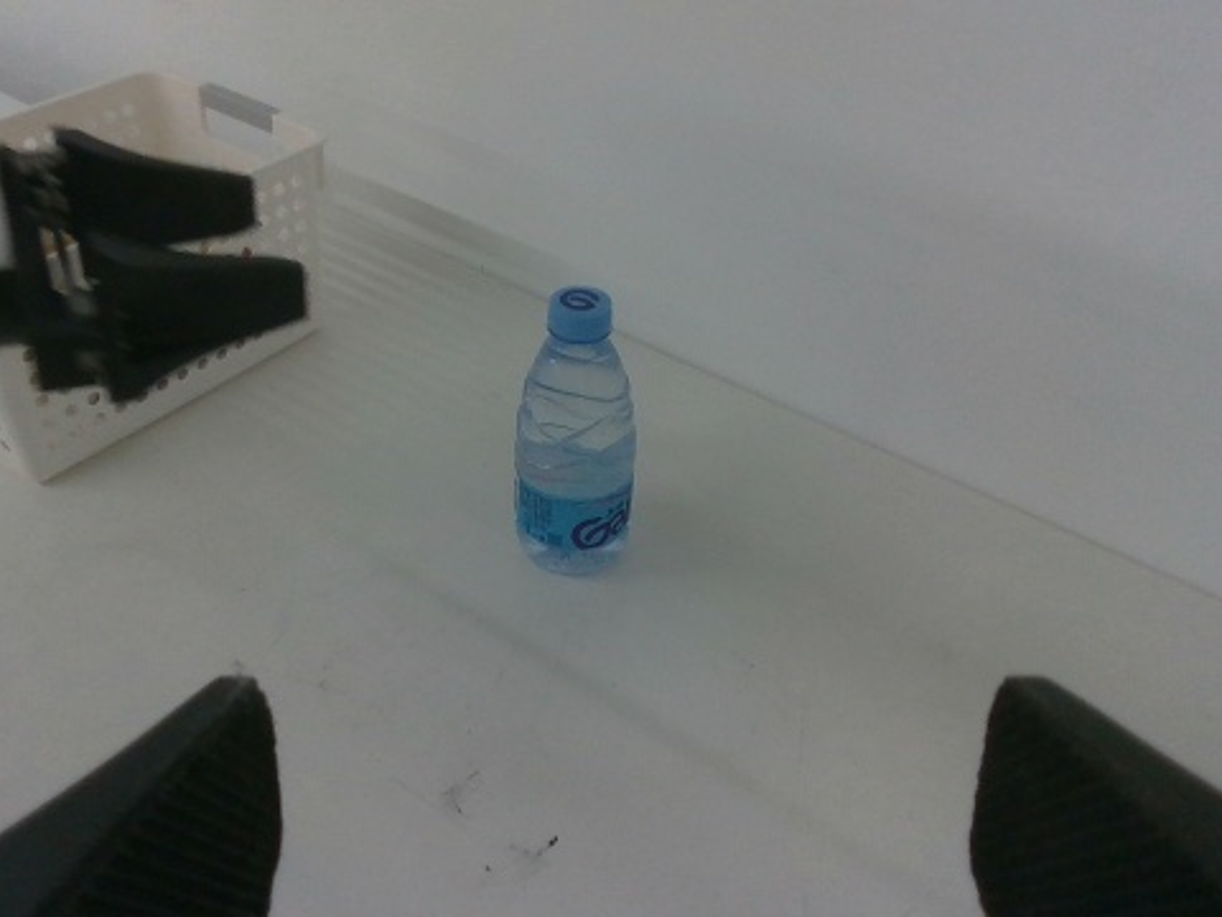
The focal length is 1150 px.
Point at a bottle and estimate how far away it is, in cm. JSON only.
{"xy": [576, 411], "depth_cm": 57.5}
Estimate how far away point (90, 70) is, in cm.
113.4
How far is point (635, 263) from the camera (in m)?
0.812
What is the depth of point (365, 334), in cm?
82.2
